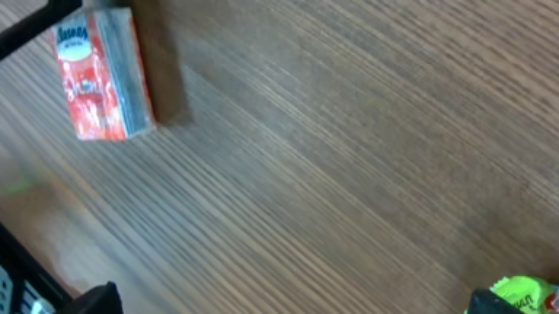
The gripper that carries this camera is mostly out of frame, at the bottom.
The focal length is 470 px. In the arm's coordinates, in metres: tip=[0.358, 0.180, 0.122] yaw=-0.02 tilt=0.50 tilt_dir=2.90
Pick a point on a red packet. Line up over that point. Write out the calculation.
Red packet: at (98, 51)
Going straight down, the gripper lands at: (437, 132)
Offset right in the image ≈ -0.185 m
Offset up in the image ≈ 0.025 m
Image right, in the arm's axes = (cos(yaw), sin(yaw)) = (cos(-0.02), sin(-0.02)) = (1.000, -0.020)
Image up, in the arm's axes = (-sin(yaw), cos(yaw)) = (0.020, 1.000)
Move = offset right × image right + offset up × image up = -0.185 × (1.000, -0.020) + 0.025 × (0.020, 1.000) = (-0.184, 0.029) m
Target = tip + move = (0.358, 0.180) + (-0.184, 0.029) = (0.174, 0.209) m
Distance to move = √((-0.184)² + 0.029²) = 0.186 m
Lined up already (within 0.02 m)? 0.186 ≥ 0.02, so no
